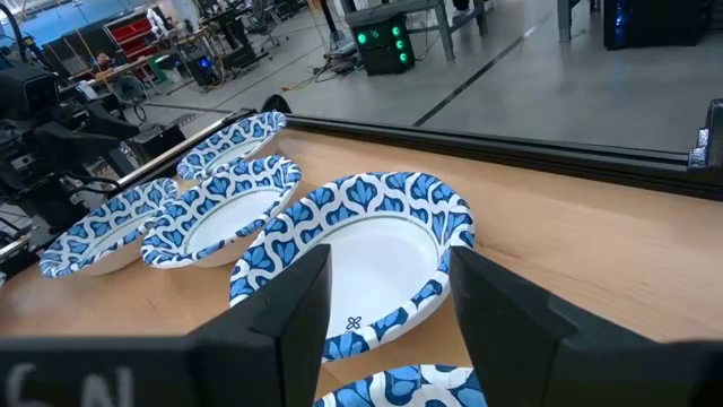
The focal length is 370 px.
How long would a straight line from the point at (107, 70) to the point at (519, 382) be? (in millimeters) 5060 millimeters
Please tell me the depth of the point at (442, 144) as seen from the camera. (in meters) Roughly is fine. 0.40 meters
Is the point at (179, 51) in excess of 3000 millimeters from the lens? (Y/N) Y
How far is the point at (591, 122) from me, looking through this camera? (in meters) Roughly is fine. 1.93 meters
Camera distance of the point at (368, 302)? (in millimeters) 274 millimeters
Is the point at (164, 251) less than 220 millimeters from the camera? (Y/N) N
